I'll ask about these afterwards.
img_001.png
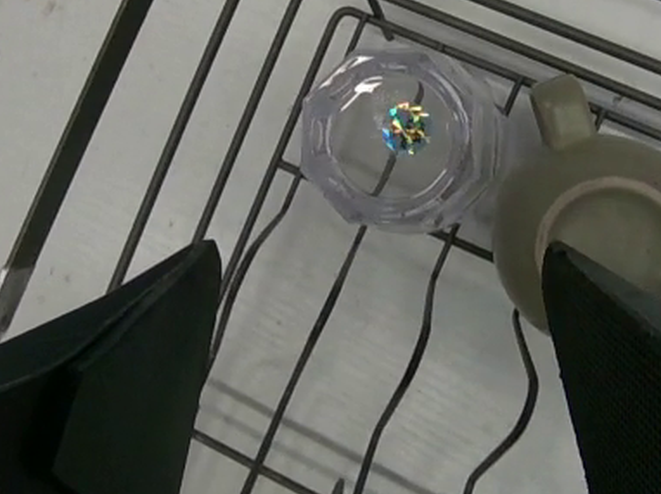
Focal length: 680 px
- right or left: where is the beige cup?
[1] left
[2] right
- [2] right
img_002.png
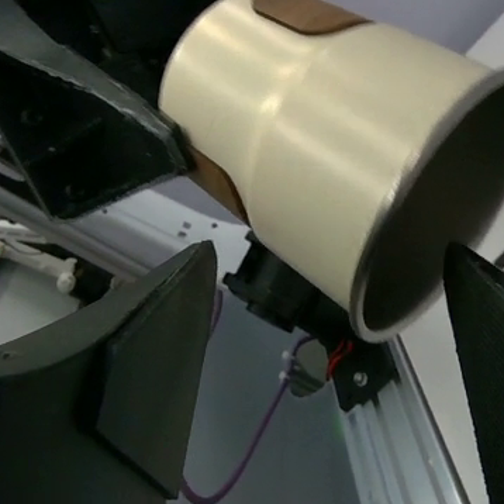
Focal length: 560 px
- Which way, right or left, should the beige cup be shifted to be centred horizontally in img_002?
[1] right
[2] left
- [2] left
